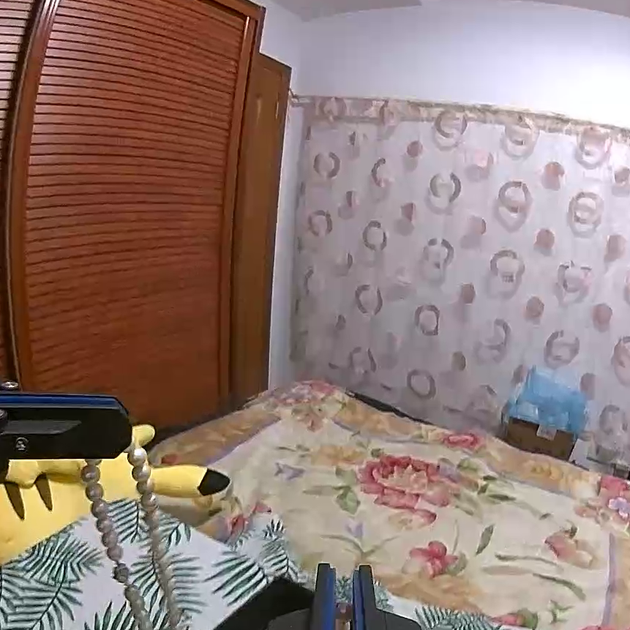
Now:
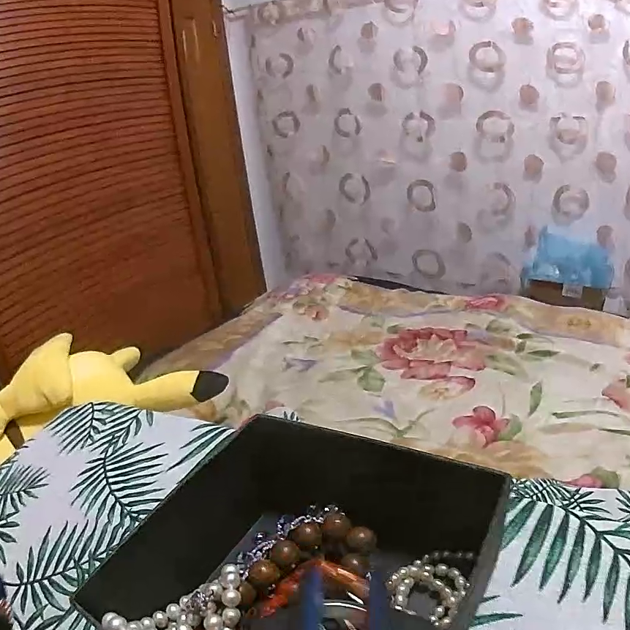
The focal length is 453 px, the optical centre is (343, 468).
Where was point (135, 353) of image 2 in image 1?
[150, 431]
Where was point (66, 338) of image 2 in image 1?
hidden
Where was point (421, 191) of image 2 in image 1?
[428, 315]
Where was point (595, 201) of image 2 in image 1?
[585, 349]
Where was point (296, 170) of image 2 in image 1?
[319, 269]
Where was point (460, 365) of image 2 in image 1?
[427, 499]
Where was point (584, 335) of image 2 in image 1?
[543, 483]
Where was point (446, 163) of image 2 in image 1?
[456, 293]
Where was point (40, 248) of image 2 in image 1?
[86, 311]
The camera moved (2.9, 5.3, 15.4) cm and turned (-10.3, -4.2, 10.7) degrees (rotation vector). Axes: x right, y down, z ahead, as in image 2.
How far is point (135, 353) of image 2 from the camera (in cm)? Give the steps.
Same point in image 1: (150, 431)
Lens distortion: too large to triangulate
Depth ~ 84.8 cm
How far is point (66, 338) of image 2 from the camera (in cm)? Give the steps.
Same point in image 1: hidden, so can't triangulate
Depth ~ 63.5 cm
